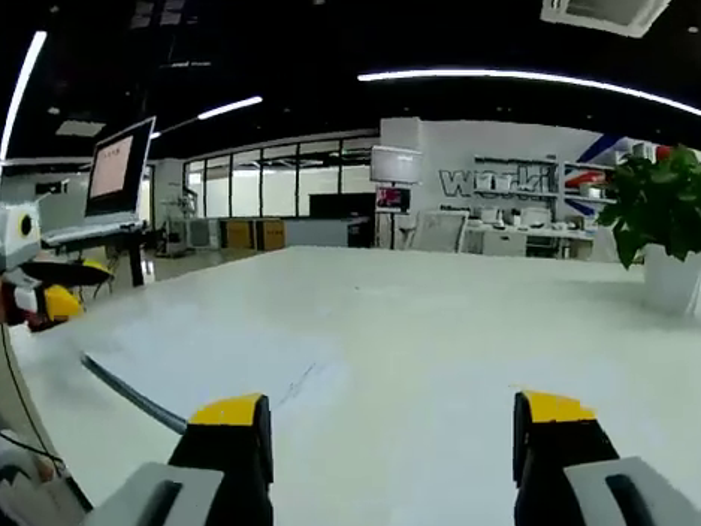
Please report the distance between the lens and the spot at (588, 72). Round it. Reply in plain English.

Around 243 centimetres.

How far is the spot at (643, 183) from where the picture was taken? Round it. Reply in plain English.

Maybe 37 centimetres.

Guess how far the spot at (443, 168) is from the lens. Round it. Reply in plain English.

It's about 510 centimetres away.

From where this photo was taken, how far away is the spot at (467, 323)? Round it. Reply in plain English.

44 centimetres, roughly.

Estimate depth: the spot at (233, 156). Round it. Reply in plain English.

Depth: 568 centimetres.

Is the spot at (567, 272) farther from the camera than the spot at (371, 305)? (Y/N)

Y

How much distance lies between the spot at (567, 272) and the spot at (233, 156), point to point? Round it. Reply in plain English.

That's roughly 611 centimetres.

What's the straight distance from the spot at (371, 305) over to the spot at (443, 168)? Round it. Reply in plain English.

About 510 centimetres, straight-line.

